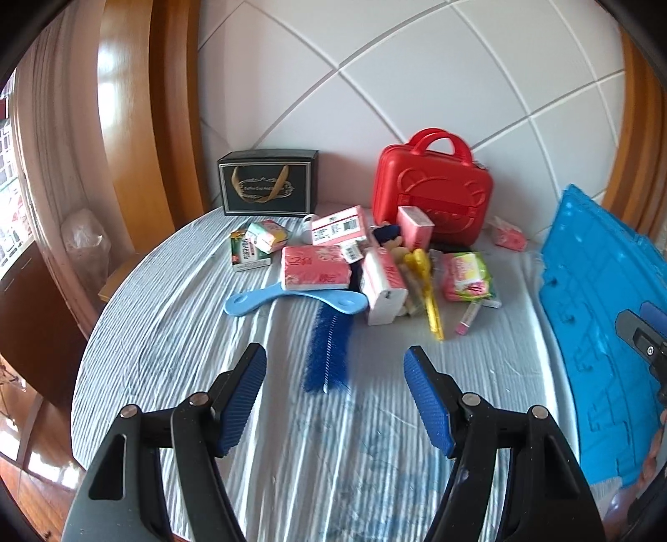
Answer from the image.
(1) Please verify whether the lens is less than 40 centimeters from the spot at 185,191.
[A] Yes
[B] No
Solution: B
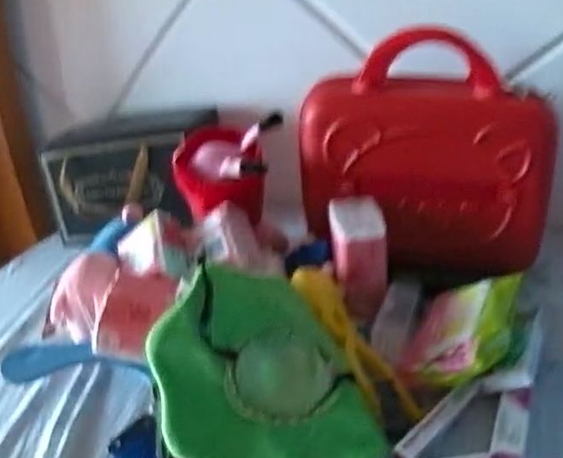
(2) Please verify whether the lens is less than 70 centimeters from the spot at 198,436.
[A] No
[B] Yes
Solution: B
